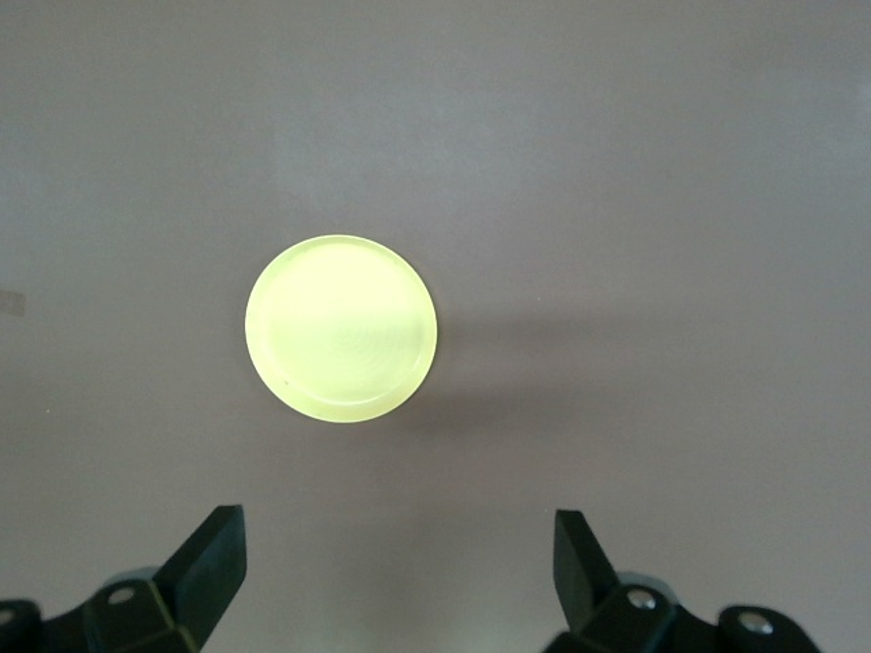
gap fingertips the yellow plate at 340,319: 376 millimeters
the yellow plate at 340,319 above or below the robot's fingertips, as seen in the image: above
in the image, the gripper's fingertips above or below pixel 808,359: below
